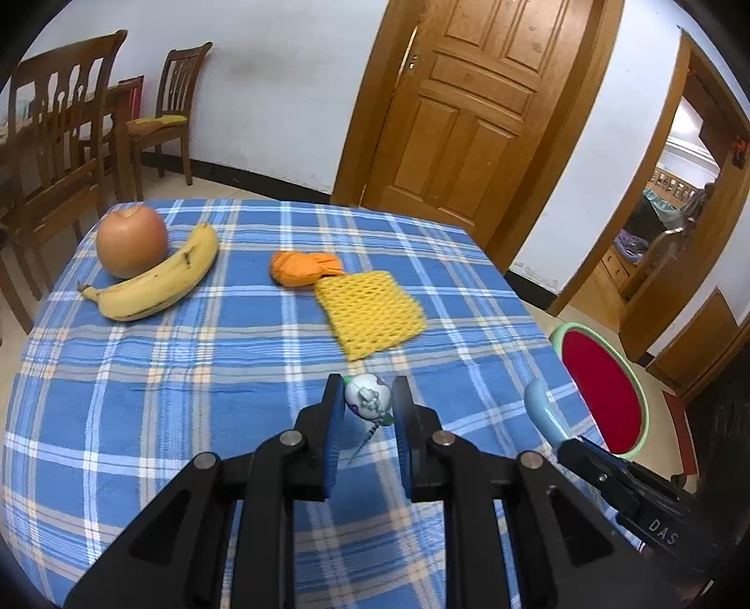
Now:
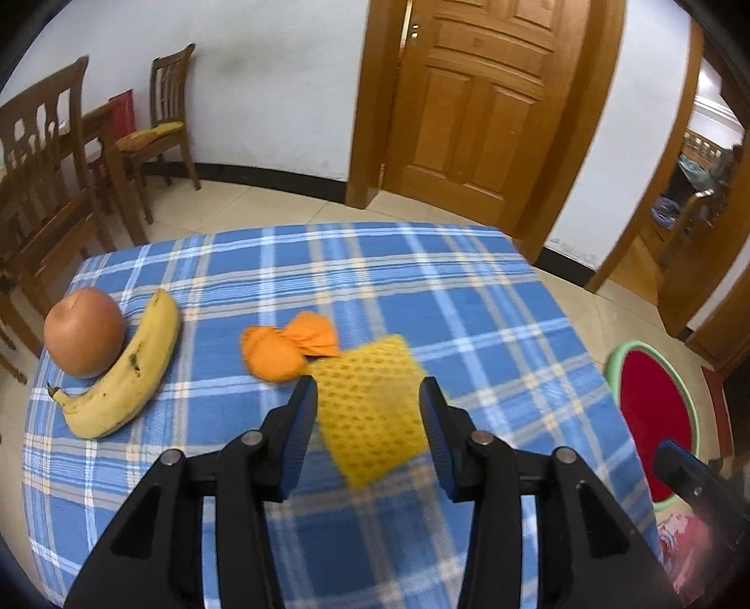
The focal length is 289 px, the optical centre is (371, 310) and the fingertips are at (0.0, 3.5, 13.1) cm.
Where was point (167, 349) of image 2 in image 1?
[210, 260]
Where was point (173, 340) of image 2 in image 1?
[213, 256]
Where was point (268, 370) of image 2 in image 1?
[291, 279]
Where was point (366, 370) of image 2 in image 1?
[361, 286]
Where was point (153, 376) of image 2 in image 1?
[198, 273]
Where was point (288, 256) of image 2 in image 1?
[301, 221]
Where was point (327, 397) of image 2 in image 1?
[333, 296]
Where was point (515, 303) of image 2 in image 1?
[471, 274]
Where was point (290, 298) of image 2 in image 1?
[303, 245]
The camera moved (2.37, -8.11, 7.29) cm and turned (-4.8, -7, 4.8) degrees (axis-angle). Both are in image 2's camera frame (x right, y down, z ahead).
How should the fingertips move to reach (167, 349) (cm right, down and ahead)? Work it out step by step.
Match in image 1: (210, 260)
Lens distortion: too large to triangulate
Depth ≈ 16.2 cm
Right of the camera ≈ -14.2 cm
Down from the camera ≈ 2.7 cm
From the fingertips = (right, down, depth) - fingertips = (-14.2, 2.7, 16.2) - (0.0, 3.5, 13.1) = (-14.2, -0.8, 3.1) cm
Between the fingers? no
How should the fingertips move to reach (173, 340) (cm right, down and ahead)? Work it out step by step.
Match in image 1: (213, 256)
Lens distortion: too large to triangulate
Depth ≈ 17.0 cm
Right of the camera ≈ -14.2 cm
Down from the camera ≈ 2.2 cm
From the fingertips = (right, down, depth) - fingertips = (-14.2, 2.2, 17.0) - (0.0, 3.5, 13.1) = (-14.2, -1.3, 3.9) cm
Between the fingers? no
